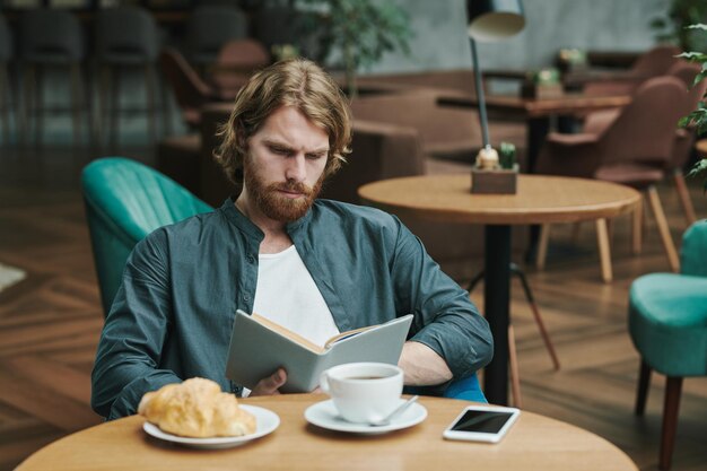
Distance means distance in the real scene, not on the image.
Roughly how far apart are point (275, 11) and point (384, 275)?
31.4 feet

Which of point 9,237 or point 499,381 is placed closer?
point 499,381

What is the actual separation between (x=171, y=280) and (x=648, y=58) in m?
7.15

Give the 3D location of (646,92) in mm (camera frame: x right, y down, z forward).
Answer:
(1390, -680, 5629)

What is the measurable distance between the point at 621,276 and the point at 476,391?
12.6ft

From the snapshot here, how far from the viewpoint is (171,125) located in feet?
39.1

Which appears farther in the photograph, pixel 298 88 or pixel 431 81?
pixel 431 81

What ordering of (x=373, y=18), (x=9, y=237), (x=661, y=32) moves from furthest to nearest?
(x=661, y=32), (x=373, y=18), (x=9, y=237)

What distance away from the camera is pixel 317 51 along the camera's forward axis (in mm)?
11047

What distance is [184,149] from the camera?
22.1 feet

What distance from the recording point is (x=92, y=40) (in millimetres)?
11383

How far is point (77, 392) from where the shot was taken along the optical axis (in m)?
3.87

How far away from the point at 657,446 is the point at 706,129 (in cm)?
176

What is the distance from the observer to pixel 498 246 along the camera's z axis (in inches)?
133

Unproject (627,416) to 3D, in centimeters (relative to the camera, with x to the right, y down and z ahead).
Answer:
(83, 55, 361)

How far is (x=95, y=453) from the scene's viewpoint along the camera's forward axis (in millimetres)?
1418

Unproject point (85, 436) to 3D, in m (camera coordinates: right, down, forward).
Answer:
(-0.33, 0.25, 1.48)

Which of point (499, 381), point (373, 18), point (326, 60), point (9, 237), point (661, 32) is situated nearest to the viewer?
point (499, 381)

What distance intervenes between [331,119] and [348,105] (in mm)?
191

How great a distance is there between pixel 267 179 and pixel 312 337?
0.92 ft

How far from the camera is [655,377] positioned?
13.1ft

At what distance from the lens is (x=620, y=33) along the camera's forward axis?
12.6 meters

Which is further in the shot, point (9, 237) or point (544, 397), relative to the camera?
point (9, 237)
